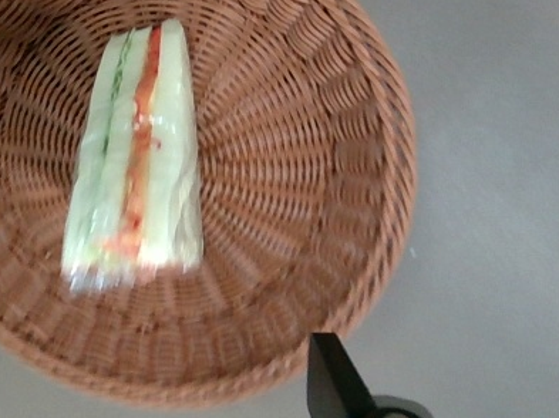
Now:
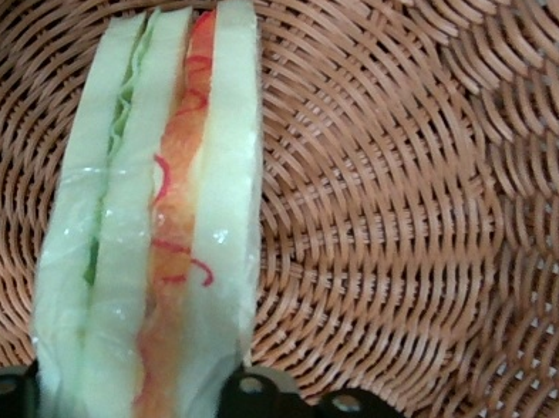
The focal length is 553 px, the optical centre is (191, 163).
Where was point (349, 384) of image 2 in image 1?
[259, 233]
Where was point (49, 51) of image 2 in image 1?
[70, 58]
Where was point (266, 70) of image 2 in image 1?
[192, 56]
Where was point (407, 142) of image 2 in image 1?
[273, 90]
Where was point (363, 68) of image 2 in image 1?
[244, 51]
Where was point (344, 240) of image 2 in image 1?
[244, 147]
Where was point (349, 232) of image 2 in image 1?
[246, 142]
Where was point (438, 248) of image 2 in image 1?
[298, 148]
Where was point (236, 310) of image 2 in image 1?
[176, 160]
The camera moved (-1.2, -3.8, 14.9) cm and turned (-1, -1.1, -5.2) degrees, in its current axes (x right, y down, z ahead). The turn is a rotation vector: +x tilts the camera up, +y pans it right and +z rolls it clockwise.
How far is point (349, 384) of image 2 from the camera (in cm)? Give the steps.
Match in image 1: (259, 233)
Lens distortion: small
Without the rotation = (259, 233) rotated by (1, 1.1, 5.2) degrees = (263, 230)
Parallax in y = 230 - 384 = -154 px
Pixels from centre = 230 - 163 = 67 px
Depth = (focal length * move down - pixels from centre * move ahead) / parallax = (553 * (-3.8) - 67 * 14.9) / (-154) = (-2101.4 - 998.3) / (-154) = -3099.7 / (-154) = 20.1 cm
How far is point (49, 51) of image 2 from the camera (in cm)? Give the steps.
Match in image 1: (70, 58)
Lens distortion: small
Without the rotation = (70, 58) rotated by (1, 1.1, 5.2) degrees = (91, 38)
Parallax in x = 91 - 49 = 42 px
Pixels from centre = 91 - 191 = -100 px
Depth = (focal length * move right - pixels from centre * move ahead) / parallax = (553 * (-1.2) - (-100) * 14.9) / 42 = (-663.6 - (-1490)) / 42 = 826.4 / 42 = 19.7 cm
